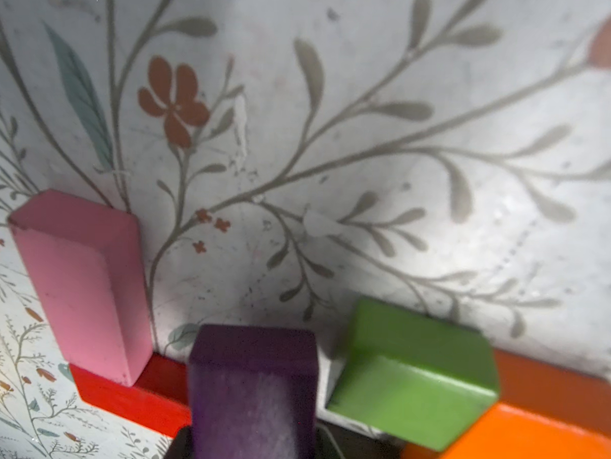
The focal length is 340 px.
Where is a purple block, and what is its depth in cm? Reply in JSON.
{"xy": [252, 365], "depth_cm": 7.5}
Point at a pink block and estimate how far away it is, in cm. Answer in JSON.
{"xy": [76, 238], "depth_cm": 8.4}
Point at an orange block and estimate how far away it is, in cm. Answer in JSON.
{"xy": [557, 433], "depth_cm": 7.4}
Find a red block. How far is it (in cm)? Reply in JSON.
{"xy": [153, 403], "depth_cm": 12.5}
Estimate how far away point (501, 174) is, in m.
0.06
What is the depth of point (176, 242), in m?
0.09
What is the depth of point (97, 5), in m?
0.06
